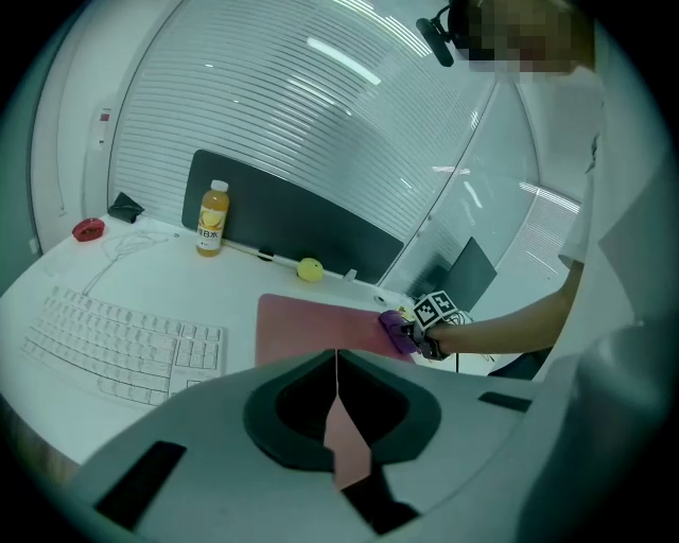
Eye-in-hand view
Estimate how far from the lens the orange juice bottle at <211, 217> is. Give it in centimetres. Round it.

approximately 31 centimetres

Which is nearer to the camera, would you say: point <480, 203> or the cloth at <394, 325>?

the cloth at <394, 325>

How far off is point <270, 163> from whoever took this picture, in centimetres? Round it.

approximately 39 centimetres

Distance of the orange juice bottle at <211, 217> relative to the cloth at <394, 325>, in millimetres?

approximately 587 millimetres

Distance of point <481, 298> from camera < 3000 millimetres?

yes

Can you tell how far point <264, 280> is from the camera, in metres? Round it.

approximately 0.42 metres

